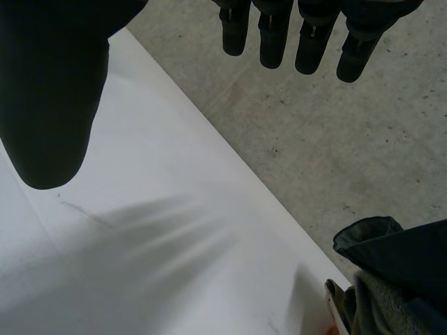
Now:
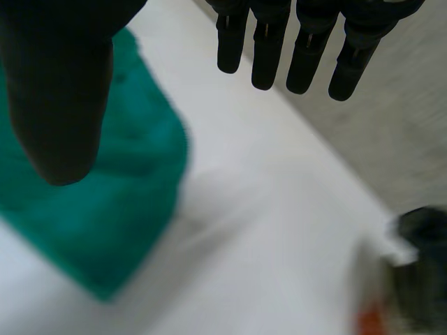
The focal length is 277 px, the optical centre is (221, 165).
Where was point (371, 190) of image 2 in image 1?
[304, 226]
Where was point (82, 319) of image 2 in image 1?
out of view
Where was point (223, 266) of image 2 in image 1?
[134, 281]
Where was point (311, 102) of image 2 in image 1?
[245, 137]
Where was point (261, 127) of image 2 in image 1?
[194, 147]
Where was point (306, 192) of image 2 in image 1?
[242, 215]
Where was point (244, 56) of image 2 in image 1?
[179, 89]
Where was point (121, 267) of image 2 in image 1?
out of view
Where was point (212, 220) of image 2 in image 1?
[126, 222]
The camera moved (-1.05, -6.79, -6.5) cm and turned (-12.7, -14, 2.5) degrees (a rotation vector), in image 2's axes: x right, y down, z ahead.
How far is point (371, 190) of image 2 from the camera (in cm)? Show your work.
In image 1: (304, 226)
Lens distortion: small
With the camera's turn undone = (304, 226) rotated by (12.7, 14, -2.5) degrees = (384, 161)
Disparity in y = 161 - 190 = -29 px
Pixels from centre = 161 - 165 = -4 px
Depth = (focal length * move down - pixels from centre * move ahead) / disparity = (277 * (-6.79) - (-4) * (-6.5)) / (-29) = (-1880.83 - 26) / (-29) = -1906.83 / (-29) = 65.8 cm
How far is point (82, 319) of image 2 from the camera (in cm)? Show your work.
In image 1: out of view, so can't triangulate
Depth: about 19.5 cm
